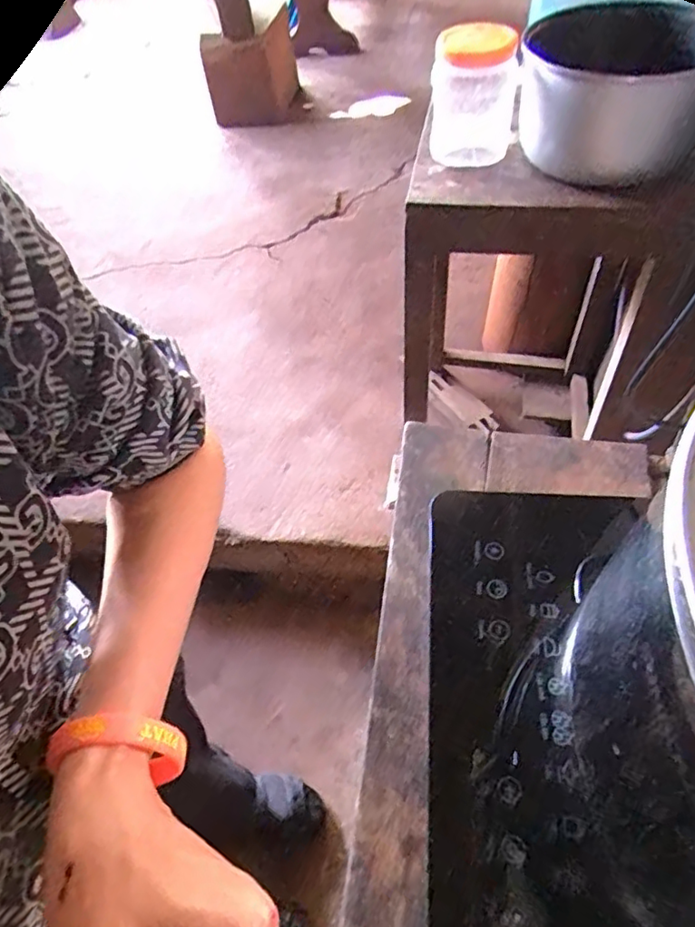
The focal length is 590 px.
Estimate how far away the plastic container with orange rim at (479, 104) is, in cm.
74.4
